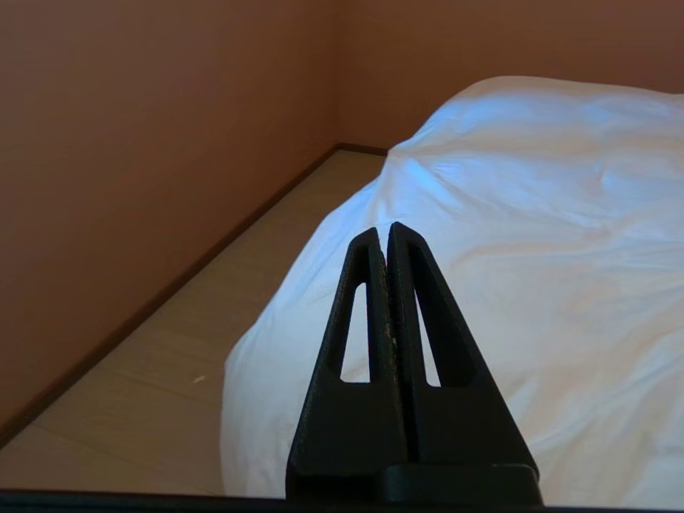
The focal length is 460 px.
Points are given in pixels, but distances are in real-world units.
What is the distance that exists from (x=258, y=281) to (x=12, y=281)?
720 millimetres

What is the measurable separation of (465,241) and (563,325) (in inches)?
6.81

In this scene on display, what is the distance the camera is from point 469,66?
7.717 feet

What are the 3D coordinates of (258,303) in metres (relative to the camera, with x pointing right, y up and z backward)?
(-0.271, -0.151, -1.499)

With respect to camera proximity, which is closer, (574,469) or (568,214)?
(574,469)

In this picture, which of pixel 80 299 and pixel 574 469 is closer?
pixel 574 469

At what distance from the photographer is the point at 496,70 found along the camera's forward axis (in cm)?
232.0

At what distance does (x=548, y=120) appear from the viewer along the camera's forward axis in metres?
1.188

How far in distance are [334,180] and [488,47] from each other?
3.314 feet

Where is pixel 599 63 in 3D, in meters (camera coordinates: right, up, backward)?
(1.212, 0.912, -2.179)

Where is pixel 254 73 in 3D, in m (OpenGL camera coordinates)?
(-0.334, 0.692, -1.762)

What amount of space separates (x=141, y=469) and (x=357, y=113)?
214.1 centimetres

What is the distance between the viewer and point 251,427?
548mm

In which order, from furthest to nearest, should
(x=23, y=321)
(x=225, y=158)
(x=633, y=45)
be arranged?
(x=633, y=45) → (x=225, y=158) → (x=23, y=321)

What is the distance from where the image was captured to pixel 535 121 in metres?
1.169

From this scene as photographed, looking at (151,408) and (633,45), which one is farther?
(633,45)

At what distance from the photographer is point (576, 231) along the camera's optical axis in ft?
2.221

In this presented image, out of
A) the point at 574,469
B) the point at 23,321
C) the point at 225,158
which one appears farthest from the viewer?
the point at 225,158

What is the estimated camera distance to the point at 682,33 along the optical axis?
6.671 ft

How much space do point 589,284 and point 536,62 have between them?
2073 mm

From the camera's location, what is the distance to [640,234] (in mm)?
685

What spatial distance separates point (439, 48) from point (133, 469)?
2239 mm

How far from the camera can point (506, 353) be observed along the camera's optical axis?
452mm
